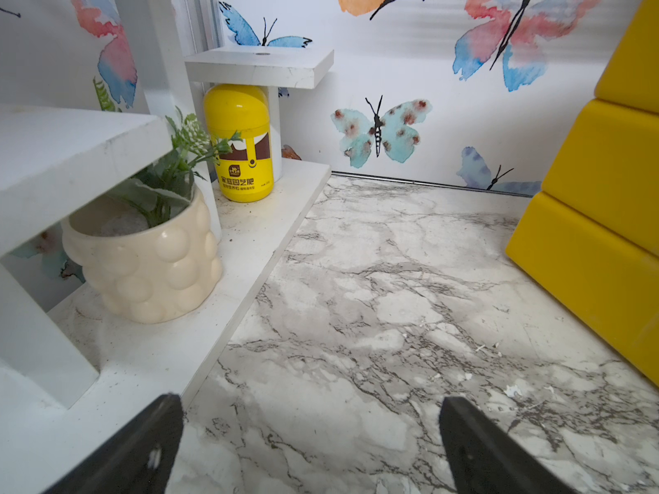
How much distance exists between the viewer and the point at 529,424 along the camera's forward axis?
0.195 meters

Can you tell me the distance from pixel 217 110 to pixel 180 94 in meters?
0.085

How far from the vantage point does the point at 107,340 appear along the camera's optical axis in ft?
0.665

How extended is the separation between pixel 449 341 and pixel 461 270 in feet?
0.305

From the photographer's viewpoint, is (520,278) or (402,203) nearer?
(520,278)

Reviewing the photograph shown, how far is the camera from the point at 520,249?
0.306m

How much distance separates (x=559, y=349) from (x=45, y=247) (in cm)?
47.6

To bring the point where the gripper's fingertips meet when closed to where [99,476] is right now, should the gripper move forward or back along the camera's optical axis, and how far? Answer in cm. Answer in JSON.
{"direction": "back", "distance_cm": 3.5}

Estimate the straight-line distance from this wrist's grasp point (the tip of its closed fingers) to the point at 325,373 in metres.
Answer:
0.124

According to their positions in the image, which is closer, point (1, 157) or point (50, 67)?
point (1, 157)

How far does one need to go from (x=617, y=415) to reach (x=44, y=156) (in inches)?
14.06

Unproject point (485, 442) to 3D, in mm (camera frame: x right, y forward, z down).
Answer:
(39, 71, 46)

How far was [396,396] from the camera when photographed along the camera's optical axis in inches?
7.97

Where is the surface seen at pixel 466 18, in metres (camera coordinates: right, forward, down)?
(0.170, 0.368, -0.270)

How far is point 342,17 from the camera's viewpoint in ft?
1.257

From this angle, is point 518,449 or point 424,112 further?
point 424,112

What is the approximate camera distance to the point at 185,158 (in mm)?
213

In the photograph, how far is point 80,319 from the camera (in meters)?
0.214

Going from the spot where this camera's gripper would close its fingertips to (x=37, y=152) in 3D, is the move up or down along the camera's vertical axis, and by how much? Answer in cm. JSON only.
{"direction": "up", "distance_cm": 8.8}

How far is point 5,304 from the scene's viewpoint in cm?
12.8

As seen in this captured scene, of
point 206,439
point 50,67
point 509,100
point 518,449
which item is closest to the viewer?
point 518,449

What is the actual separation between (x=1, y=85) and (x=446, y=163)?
539 mm

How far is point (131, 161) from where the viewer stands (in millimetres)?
124

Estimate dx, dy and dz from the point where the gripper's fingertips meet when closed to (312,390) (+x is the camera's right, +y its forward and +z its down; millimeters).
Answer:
(-6, 108, 47)

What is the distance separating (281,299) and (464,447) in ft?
0.658

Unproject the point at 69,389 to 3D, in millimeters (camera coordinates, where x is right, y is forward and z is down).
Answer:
(-169, 165, 86)

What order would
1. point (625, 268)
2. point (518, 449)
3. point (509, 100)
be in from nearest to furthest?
point (518, 449)
point (625, 268)
point (509, 100)
